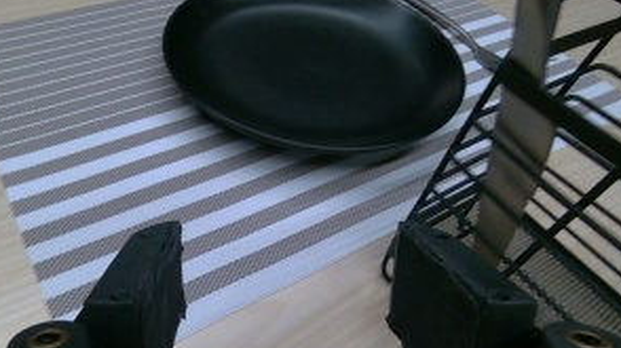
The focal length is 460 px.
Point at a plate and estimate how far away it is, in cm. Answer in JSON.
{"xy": [311, 55], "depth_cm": 34.3}
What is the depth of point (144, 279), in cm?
7.9
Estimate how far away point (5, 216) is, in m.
0.245
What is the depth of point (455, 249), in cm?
8.6
